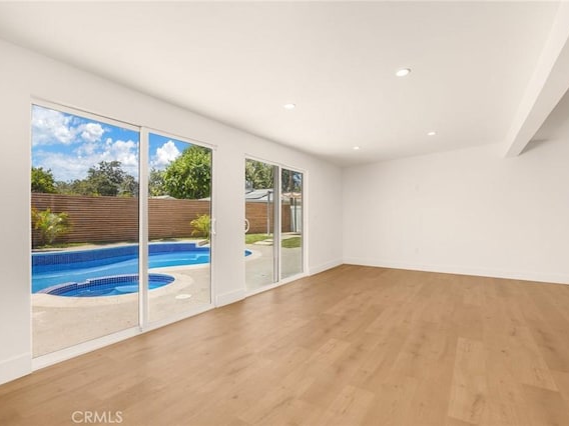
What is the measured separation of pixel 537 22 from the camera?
6.25 feet

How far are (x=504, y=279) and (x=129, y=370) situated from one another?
6252 millimetres

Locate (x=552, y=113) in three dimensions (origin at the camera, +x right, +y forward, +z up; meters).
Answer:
(3.79, 3.79, 1.41)

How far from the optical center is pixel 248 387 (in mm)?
2036

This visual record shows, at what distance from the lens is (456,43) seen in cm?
214

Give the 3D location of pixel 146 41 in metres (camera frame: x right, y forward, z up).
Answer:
(-1.04, 2.16, 1.30)

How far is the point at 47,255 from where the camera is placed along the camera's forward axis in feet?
8.13

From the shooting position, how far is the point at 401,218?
21.3 ft

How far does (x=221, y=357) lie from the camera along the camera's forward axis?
248cm

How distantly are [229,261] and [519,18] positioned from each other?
384 centimetres

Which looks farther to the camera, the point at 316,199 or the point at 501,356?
the point at 316,199

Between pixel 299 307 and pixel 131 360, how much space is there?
6.72 ft

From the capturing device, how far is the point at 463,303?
12.7ft

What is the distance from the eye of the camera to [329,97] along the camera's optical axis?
318 cm

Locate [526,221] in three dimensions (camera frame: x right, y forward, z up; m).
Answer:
(4.64, 5.15, -0.17)

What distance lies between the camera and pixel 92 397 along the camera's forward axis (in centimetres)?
197

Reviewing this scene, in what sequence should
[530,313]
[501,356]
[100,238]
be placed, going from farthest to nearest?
[530,313], [100,238], [501,356]

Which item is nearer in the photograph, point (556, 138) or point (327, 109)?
point (327, 109)

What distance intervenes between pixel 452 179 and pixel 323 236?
306 centimetres

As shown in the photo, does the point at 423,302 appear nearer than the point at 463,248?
Yes

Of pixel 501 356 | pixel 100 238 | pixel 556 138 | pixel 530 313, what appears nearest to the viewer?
pixel 501 356

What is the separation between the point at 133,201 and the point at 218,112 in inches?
58.9

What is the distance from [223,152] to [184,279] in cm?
181
